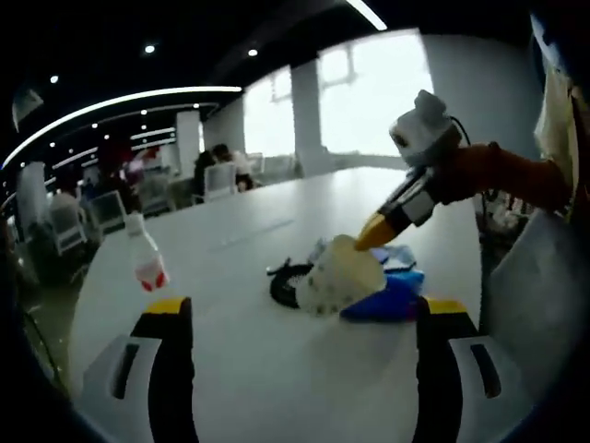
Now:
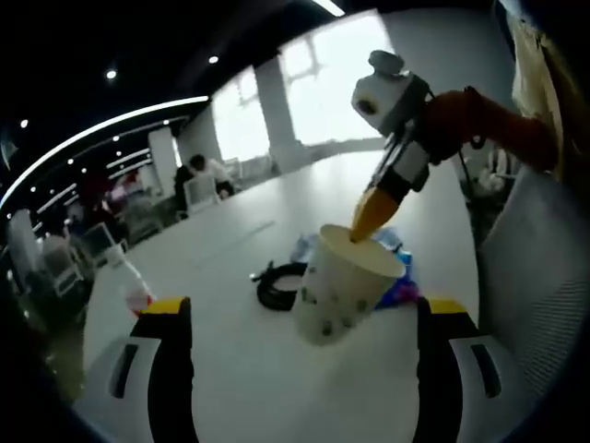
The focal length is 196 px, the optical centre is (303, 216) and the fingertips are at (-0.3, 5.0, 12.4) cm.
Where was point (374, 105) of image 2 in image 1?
[408, 141]
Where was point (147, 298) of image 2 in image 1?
[160, 274]
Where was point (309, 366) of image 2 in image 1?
[312, 364]
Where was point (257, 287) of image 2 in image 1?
[271, 281]
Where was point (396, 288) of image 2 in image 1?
[403, 303]
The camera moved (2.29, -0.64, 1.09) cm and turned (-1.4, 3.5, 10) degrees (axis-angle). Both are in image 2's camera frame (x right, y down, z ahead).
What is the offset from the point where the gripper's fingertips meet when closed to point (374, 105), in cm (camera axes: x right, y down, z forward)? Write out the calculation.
Same point in image 1: (408, 141)
Lens distortion: too large to triangulate
Estimated depth: about 16.2 cm
Right of the camera: about 7.1 cm
Down from the camera: about -10.9 cm
From the fingertips = (right, down, depth) - fingertips = (7.1, -10.9, 16.2) - (-0.3, 5.0, 12.4) = (7.4, -15.9, 3.8) cm
Is that point where the fingertips would close? no
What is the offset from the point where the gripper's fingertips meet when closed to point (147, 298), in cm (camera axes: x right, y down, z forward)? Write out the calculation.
Same point in image 1: (160, 274)
Lens distortion: too large to triangulate
Estimated depth: about 20.7 cm
Right of the camera: about -23.5 cm
Down from the camera: about 12.5 cm
From the fingertips = (right, down, depth) - fingertips = (-23.5, 12.5, 20.7) - (-0.3, 5.0, 12.4) = (-23.2, 7.5, 8.3) cm
Is that point where the fingertips would close? no
